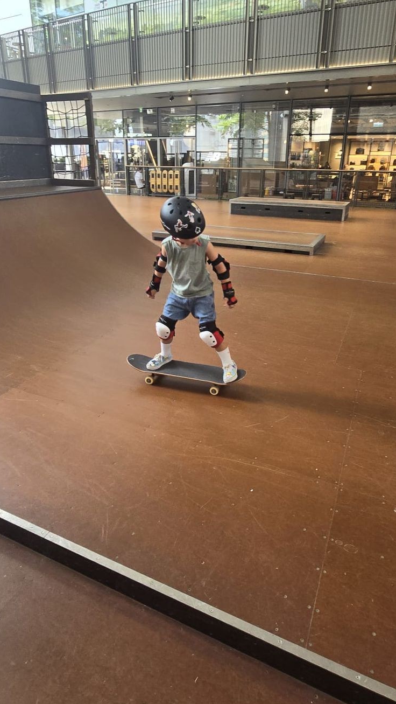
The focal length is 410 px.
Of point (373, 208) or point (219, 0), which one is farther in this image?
point (373, 208)

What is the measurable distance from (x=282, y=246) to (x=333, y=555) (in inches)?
247

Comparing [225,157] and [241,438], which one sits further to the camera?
[225,157]

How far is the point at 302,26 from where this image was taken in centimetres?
1041

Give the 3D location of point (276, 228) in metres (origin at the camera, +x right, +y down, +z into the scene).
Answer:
(1.85, -2.96, 9.35)

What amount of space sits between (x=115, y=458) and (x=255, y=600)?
1.03m

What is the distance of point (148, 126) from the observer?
54.3 ft

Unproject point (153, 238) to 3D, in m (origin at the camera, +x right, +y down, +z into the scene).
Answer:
(-0.94, -2.41, 8.37)

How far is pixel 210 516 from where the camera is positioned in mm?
1995

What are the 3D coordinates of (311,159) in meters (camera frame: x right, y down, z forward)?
(4.11, -7.01, 14.05)

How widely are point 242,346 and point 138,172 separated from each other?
15845 mm

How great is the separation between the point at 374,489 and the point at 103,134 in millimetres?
19948

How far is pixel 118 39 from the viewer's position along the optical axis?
13304 millimetres

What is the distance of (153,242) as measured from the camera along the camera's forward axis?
6.93 m

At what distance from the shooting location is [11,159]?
6.35 m

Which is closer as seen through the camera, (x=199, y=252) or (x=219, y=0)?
(x=199, y=252)

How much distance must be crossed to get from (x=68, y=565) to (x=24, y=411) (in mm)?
1201

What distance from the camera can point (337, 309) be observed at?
4.52m

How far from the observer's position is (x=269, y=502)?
207cm

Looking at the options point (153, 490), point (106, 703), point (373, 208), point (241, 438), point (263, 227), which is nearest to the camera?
point (106, 703)

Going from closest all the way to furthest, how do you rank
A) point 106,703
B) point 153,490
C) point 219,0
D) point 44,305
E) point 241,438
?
1. point 106,703
2. point 153,490
3. point 241,438
4. point 44,305
5. point 219,0

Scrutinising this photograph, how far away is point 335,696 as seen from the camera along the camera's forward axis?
4.72 feet

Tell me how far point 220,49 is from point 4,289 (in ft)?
38.9
